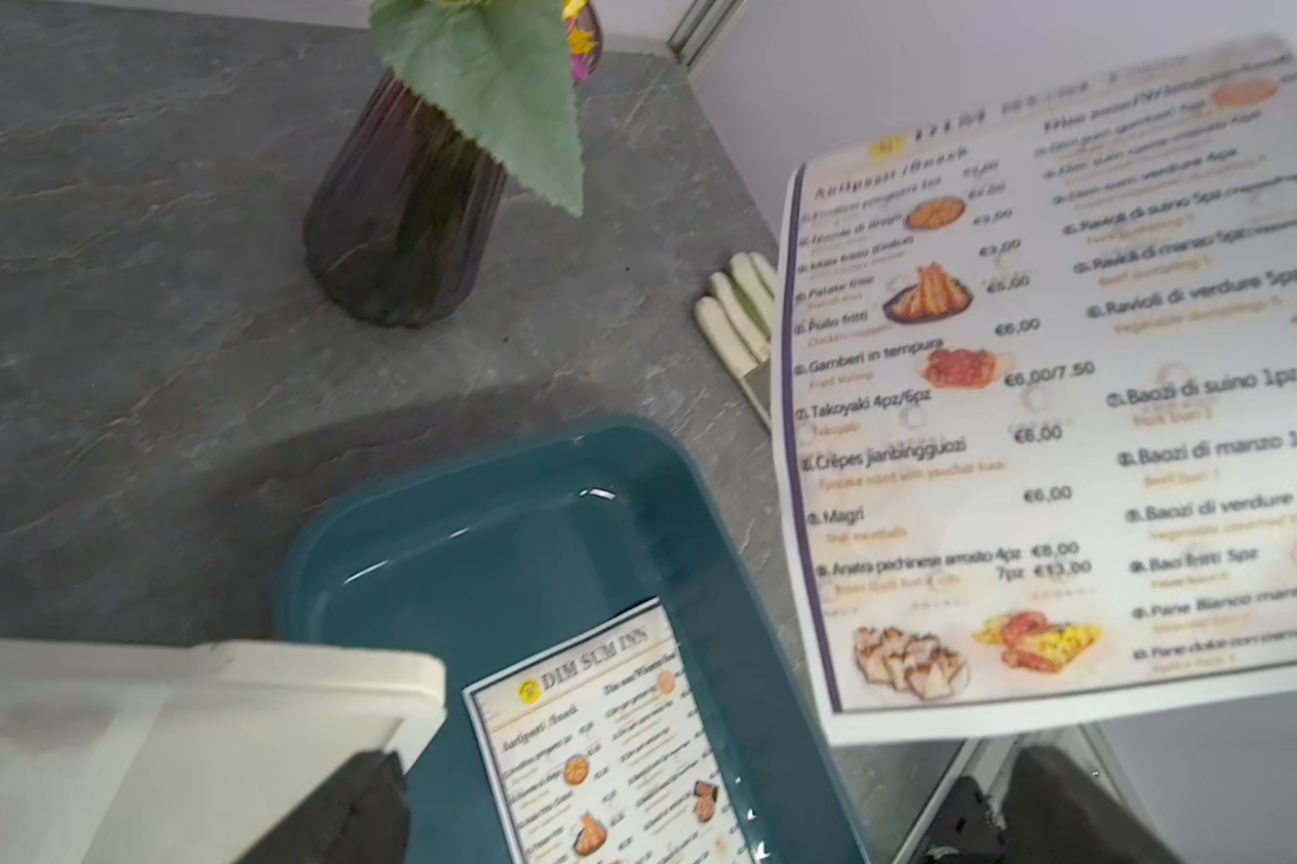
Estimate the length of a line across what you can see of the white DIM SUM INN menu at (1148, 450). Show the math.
True span: about 14.5 cm
Endpoints: (1094, 75), (1186, 706)
Span in pixels = sqrt((1186 - 1094)^2 + (706 - 75)^2) = 638 px
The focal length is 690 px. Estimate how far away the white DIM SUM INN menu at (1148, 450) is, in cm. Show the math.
Distance = focal length * true span / span in pixels = 690 * 14.5 / 638 = 15.7 cm
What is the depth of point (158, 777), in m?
0.177
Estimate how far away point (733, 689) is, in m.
0.453
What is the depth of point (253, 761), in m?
0.183
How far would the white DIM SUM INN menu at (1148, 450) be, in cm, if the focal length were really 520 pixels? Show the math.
Distance = focal length * true span / span in pixels = 520 * 14.5 / 638 = 11.8 cm
